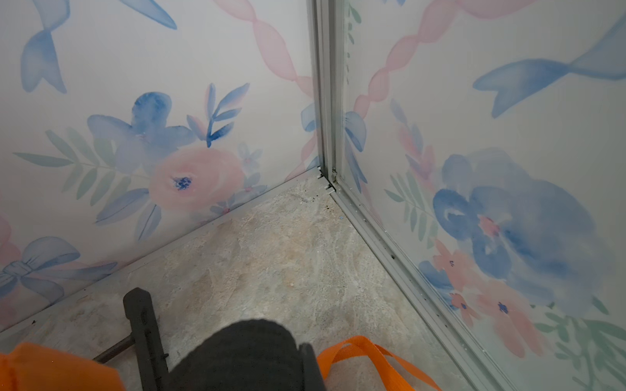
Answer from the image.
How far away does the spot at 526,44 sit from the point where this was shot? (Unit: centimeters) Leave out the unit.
17.8

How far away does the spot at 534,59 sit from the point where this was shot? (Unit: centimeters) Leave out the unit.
17.7

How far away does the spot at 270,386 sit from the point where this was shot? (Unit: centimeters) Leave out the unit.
6.9

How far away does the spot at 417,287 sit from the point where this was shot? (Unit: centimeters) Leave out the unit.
41.9

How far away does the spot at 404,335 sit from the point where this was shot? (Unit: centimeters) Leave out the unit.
33.6

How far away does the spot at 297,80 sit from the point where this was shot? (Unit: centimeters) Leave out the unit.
39.1

